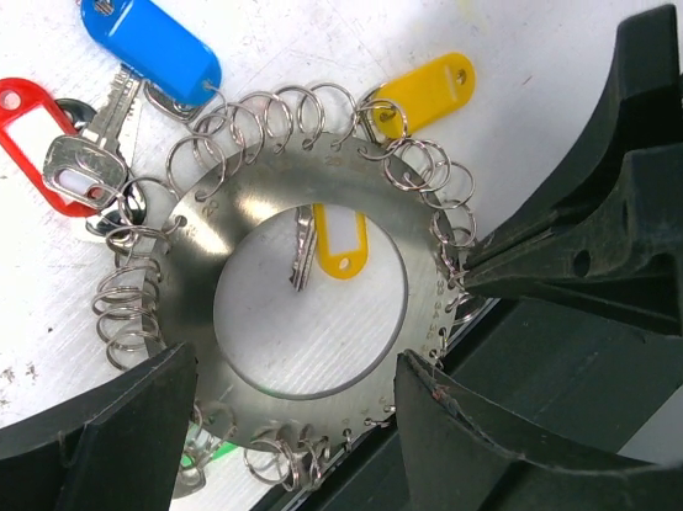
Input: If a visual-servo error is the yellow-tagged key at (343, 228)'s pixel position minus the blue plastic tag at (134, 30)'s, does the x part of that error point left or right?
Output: Right
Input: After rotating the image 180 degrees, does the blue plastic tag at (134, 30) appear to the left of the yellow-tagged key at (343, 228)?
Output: No
